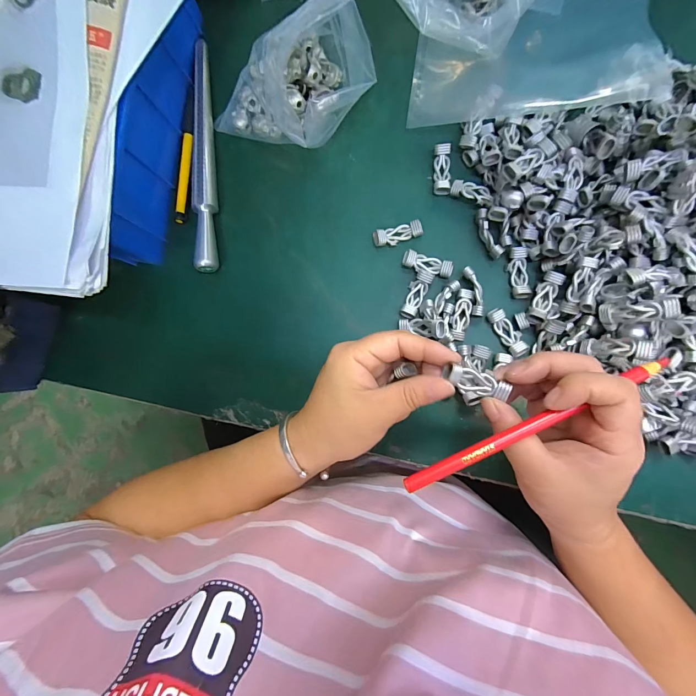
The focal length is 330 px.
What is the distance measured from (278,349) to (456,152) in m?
0.25

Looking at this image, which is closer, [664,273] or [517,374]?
[517,374]

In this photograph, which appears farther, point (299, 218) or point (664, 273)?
point (299, 218)

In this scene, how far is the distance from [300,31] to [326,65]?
0.325 feet

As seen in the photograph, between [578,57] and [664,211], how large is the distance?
17.4 cm

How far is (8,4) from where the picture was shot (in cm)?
24.5

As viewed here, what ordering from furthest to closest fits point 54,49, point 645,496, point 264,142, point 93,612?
1. point 264,142
2. point 645,496
3. point 54,49
4. point 93,612

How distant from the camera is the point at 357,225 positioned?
1.068 ft

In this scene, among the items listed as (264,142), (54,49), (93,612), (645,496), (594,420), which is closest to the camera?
(93,612)

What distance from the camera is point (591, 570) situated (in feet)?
0.71

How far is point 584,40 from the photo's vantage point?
0.31m

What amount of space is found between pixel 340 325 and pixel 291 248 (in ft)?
0.31

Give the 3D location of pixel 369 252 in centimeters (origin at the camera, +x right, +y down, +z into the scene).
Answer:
(2.1, -9.2, 32.1)

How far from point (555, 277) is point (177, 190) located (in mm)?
368

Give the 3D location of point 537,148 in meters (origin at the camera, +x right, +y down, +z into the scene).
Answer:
(0.158, -0.166, 0.279)

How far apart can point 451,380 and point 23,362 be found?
0.41 metres

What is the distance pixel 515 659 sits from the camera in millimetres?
175

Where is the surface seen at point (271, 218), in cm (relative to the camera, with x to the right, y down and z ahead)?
(-7.8, -13.1, 33.8)

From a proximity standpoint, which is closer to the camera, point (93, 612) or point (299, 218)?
point (93, 612)

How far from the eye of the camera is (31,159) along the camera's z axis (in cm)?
24.9

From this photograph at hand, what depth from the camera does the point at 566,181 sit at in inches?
10.82

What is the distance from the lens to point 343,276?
0.33 m

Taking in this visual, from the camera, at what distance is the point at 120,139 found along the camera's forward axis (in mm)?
263
